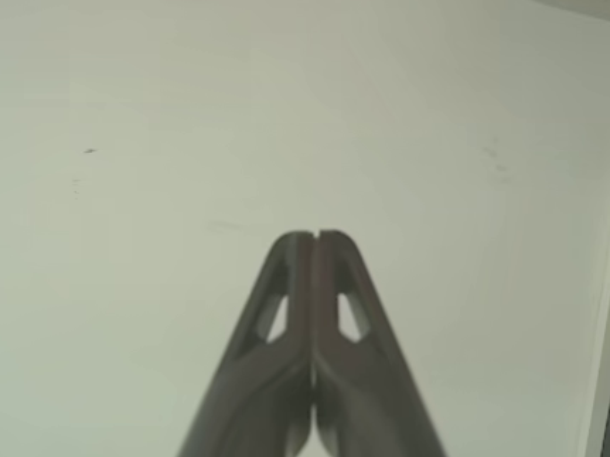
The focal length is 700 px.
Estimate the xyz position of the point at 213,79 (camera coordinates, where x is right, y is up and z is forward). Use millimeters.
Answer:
(-82, 133, 622)

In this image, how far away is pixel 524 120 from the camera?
0.655 m

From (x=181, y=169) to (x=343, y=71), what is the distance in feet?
0.576

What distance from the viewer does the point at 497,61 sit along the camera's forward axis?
63.1 centimetres

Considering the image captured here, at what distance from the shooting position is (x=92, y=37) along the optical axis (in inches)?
23.65

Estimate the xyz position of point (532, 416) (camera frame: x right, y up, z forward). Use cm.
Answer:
(27.1, -22.4, 80.4)

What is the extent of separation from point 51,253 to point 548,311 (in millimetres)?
522

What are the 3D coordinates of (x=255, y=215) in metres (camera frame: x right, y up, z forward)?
(-0.048, 0.012, 0.678)

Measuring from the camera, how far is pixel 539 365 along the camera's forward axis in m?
0.775

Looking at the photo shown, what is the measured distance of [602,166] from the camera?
2.231 feet

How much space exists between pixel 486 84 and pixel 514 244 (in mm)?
174

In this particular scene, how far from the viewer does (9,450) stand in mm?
770

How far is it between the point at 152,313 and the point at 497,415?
0.415 m

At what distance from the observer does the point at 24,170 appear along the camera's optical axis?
64.3 cm

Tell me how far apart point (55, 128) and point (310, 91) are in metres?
0.231

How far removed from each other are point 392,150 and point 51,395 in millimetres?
444

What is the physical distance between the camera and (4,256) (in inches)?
26.68

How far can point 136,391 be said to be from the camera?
0.753 metres
